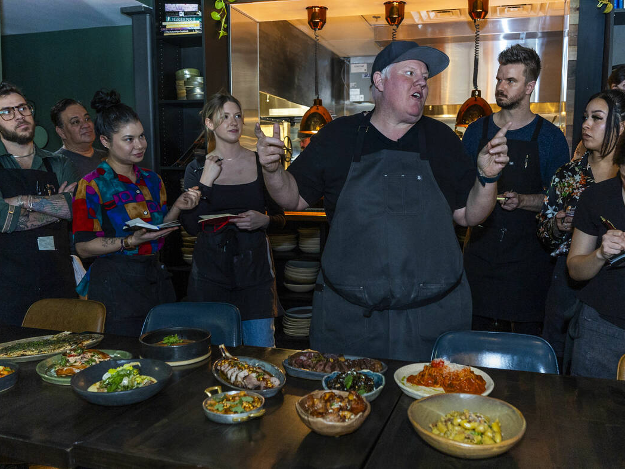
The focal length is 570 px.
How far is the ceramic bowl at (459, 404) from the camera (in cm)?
139.3
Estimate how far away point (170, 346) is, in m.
1.866
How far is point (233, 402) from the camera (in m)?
1.422
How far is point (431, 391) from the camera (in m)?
1.604
